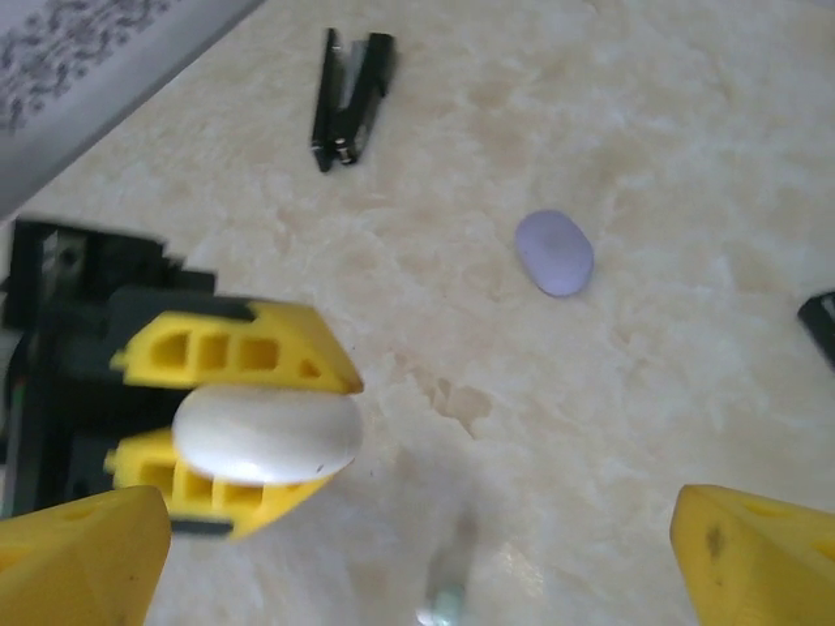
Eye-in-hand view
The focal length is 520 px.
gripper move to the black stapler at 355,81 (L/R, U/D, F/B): Left: 5.4cm / up: 6.5cm / forward: 43.3cm.
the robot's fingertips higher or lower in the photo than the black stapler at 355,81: Lower.
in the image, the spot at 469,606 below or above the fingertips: Below.
